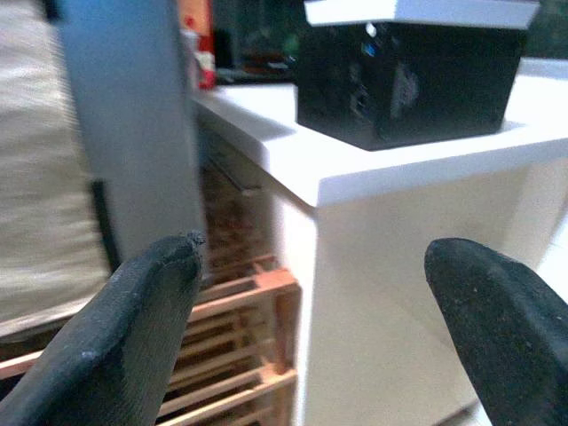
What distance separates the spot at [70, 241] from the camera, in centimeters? 33.9 centimeters
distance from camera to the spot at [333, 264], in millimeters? 452 millimeters
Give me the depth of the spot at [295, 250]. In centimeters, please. 47.1 centimeters
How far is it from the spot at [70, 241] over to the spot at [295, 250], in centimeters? 25.3 centimeters
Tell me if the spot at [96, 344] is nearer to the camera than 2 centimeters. No
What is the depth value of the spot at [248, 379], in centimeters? 54.7 centimeters
